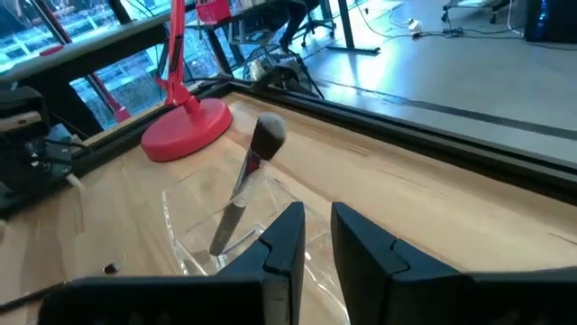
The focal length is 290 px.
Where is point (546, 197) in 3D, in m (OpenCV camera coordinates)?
(0.180, 0.025, 0.206)

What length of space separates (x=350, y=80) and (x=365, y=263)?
257.0 cm

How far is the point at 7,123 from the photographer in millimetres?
266

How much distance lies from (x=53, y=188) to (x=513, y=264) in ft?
1.881

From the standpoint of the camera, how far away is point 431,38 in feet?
8.951

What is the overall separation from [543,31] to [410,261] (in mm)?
2853

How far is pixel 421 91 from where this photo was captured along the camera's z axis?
2.030m

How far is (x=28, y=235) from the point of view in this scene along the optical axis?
0.375 metres

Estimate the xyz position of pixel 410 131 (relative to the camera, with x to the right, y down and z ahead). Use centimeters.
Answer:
(11.7, -3.1, 28.9)

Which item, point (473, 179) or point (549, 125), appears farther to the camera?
point (549, 125)

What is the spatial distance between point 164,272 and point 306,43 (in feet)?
12.212

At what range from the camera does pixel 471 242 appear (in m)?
0.197

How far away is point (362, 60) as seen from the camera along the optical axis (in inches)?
109.57

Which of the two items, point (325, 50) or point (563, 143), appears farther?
point (325, 50)

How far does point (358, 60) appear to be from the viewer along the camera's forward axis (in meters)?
2.813

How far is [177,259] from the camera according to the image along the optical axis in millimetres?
265

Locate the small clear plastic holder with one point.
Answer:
(195,225)

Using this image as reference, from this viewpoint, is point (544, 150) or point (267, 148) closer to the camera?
point (267, 148)
